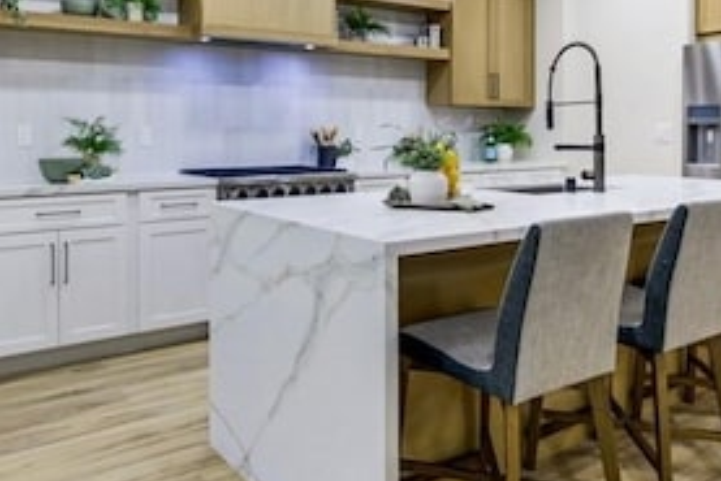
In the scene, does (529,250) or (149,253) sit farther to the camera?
(149,253)

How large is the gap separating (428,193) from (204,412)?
145 centimetres

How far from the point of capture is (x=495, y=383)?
71.5 inches

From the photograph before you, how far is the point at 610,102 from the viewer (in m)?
5.54

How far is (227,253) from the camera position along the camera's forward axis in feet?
8.33

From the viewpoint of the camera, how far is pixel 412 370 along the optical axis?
2.18m

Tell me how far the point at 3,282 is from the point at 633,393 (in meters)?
2.77

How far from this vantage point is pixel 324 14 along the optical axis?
445 cm

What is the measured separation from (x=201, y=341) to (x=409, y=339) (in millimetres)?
2358

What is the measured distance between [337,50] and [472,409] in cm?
305

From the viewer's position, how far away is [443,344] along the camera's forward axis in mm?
1996

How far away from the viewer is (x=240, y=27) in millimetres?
4139

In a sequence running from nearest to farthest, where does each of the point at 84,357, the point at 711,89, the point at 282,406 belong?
the point at 282,406 → the point at 84,357 → the point at 711,89

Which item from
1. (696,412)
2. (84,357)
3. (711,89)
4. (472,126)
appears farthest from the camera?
(472,126)

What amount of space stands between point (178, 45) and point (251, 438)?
2.70 metres

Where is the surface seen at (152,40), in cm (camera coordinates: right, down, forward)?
(-125, -120, 419)

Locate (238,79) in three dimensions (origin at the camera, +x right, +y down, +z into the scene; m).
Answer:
(-0.80, -1.06, 4.63)

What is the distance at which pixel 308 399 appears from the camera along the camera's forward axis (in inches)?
85.5

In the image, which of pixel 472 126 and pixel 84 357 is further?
pixel 472 126

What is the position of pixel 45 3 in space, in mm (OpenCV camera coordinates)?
(-1760, -1322, 3848)

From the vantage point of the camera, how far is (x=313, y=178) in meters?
4.35

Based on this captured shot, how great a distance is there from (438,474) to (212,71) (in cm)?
314

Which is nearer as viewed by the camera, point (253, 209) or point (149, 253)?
point (253, 209)
